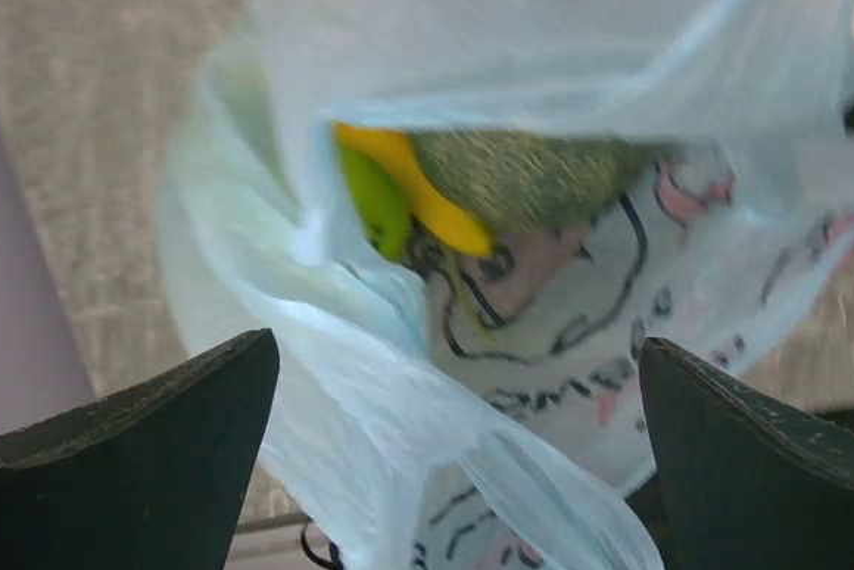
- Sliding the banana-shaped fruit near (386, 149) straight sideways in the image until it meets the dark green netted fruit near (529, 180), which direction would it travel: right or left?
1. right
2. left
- 1
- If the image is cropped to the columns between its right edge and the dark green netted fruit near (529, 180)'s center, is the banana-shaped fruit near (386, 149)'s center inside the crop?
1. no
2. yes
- 1
